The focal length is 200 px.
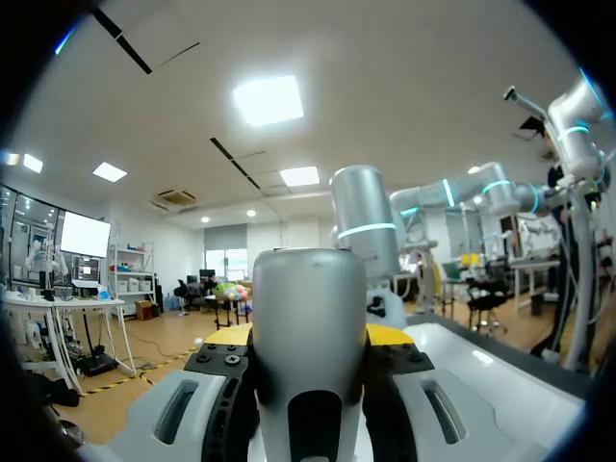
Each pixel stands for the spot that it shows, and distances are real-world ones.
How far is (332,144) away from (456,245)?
13.523 feet

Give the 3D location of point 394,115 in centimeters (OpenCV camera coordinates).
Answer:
(95.3, -144.7, 194.2)

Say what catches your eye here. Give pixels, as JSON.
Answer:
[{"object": "probe", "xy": [308, 337]}]

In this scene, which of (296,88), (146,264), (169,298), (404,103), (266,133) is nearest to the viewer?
(296,88)

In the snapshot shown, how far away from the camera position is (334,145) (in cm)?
262.3

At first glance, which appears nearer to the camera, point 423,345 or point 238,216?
point 423,345

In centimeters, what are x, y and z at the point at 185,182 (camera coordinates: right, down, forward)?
(-223.9, -97.9, 298.1)

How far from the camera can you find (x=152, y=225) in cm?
384.9

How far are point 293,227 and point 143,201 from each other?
3821mm

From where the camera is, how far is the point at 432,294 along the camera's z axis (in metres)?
2.051

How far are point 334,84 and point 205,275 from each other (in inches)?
203.78

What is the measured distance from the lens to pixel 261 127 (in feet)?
6.837

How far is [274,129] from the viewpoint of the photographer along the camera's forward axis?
2159 millimetres

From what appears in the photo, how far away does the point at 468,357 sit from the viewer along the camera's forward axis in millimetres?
306

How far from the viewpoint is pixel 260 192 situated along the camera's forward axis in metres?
3.923

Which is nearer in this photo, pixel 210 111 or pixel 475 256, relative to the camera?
pixel 210 111

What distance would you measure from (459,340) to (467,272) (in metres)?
4.529

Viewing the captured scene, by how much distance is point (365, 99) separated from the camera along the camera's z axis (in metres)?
1.740
